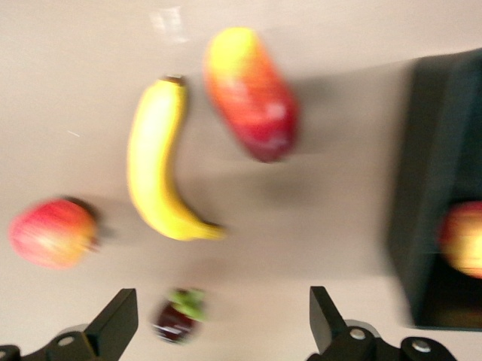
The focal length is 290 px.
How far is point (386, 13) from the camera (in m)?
0.25
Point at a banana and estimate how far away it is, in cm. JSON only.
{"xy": [157, 167], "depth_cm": 29.7}
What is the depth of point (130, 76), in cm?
29.4
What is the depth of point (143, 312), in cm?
44.5
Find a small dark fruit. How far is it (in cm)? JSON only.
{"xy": [177, 316], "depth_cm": 38.1}
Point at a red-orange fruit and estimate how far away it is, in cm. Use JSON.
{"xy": [52, 233], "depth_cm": 31.3}
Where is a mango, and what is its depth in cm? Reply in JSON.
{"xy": [250, 94], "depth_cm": 23.8}
